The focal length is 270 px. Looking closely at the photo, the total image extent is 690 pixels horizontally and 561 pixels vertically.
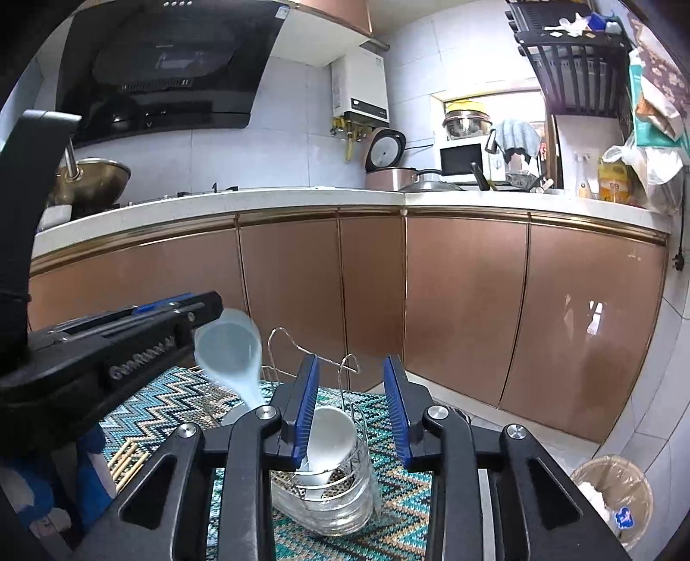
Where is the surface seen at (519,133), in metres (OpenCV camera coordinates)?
(0.678, -0.646, 0.765)

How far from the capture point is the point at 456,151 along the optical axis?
117.2cm

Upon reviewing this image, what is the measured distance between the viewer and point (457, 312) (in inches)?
33.21

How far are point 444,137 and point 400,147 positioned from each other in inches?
10.58

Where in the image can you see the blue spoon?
(228, 353)

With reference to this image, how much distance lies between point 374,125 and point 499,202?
1.020 meters

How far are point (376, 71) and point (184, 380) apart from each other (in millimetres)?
1747

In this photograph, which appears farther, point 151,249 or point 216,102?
point 216,102

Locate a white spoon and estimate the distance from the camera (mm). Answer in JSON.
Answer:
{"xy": [329, 439], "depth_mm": 150}

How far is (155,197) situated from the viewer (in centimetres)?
79.6

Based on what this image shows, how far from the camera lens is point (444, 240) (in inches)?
32.33

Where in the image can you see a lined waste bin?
(612,492)

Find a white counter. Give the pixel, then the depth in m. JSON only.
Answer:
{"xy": [301, 200], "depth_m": 0.631}

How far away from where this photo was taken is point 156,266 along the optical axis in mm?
434

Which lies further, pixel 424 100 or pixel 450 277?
pixel 424 100

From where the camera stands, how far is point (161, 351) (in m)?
0.064

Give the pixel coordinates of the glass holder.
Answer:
(345, 515)

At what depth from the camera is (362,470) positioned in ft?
0.515

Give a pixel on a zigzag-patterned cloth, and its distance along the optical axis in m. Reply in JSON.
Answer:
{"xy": [172, 401], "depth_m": 0.348}

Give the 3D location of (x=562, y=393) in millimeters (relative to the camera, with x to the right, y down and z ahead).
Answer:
(654, 307, 585)

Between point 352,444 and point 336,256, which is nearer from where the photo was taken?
point 352,444

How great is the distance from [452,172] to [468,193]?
2.070 feet

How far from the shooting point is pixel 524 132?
0.758 meters
